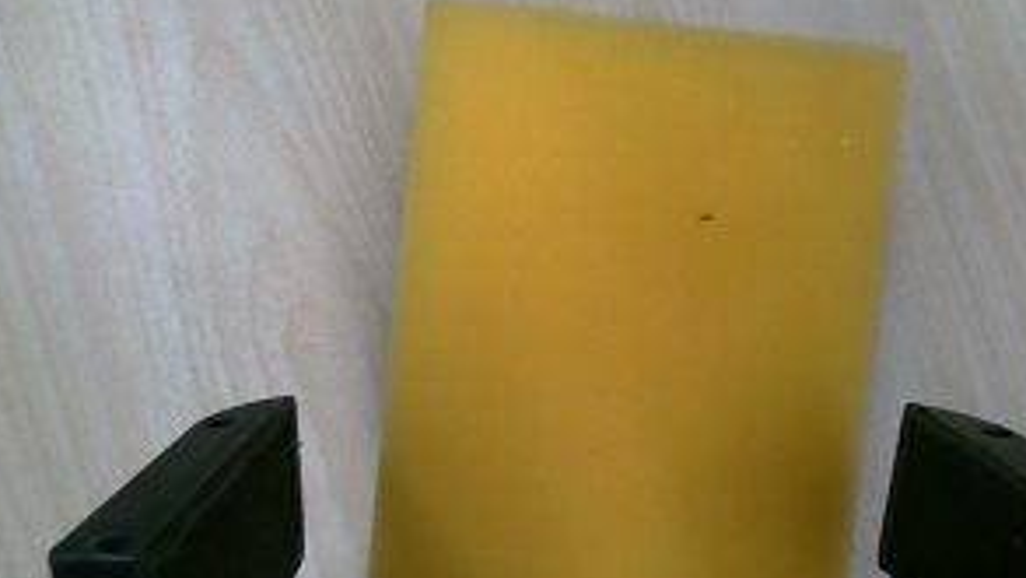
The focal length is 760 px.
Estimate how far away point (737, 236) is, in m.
0.112
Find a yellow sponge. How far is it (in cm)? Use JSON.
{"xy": [635, 418], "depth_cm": 11.2}
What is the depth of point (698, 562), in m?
0.113
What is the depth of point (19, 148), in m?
0.140
